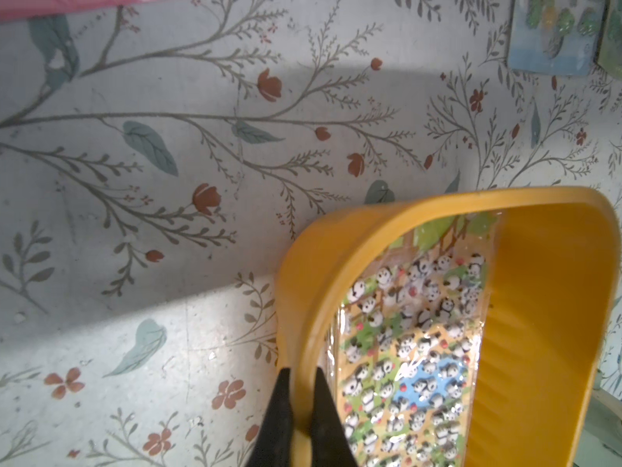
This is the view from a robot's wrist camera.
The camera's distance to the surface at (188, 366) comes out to 0.12 meters.
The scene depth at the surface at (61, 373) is 0.10 meters.
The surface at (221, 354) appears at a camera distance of 0.13 meters.
